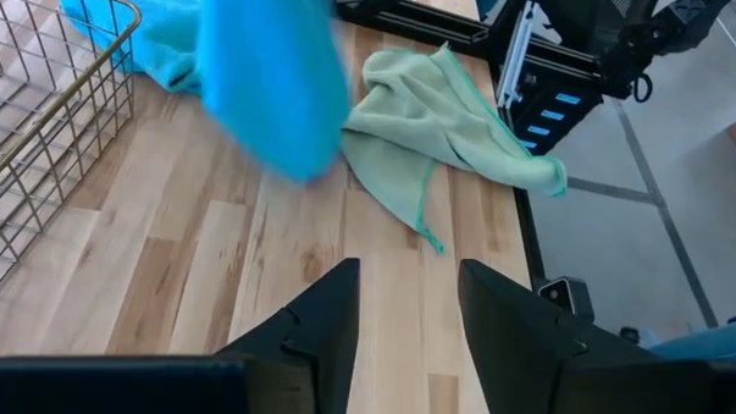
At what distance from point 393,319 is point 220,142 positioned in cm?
26.3

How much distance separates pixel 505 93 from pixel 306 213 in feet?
1.247

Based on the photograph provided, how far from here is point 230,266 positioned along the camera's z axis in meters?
0.368

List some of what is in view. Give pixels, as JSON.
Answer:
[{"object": "light blue towel", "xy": [274, 77]}]

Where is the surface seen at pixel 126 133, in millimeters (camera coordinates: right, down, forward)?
(-248, -75, 411)

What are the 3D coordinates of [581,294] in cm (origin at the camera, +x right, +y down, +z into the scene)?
(21.6, 8.9, 39.1)

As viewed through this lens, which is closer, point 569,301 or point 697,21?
point 569,301

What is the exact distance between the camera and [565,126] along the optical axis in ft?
2.468

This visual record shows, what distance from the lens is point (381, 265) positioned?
1.342 ft

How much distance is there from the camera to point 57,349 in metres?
0.302

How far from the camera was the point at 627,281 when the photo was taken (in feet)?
5.365

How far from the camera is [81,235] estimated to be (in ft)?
1.145

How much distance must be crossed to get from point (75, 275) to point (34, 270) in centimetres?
2.9

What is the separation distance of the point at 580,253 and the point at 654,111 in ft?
4.775

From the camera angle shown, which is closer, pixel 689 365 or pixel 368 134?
pixel 689 365

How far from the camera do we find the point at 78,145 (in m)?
0.390

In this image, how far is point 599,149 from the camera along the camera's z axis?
2.060 m

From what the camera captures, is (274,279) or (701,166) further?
(701,166)
